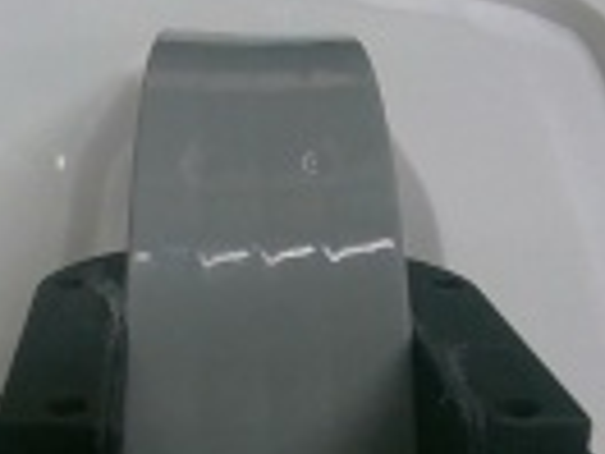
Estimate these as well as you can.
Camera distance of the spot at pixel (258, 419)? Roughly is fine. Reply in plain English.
The depth is 89 mm.

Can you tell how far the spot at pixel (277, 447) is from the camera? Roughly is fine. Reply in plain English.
88 mm, roughly.

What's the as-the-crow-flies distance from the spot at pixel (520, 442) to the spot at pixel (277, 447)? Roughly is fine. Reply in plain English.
Looks like 22 mm.

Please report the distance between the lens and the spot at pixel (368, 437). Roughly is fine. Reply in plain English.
The spot at pixel (368, 437) sits about 90 mm away.

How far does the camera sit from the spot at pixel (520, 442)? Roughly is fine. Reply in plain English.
It's 78 mm away.

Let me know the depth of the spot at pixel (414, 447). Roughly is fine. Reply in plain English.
90 mm, roughly.

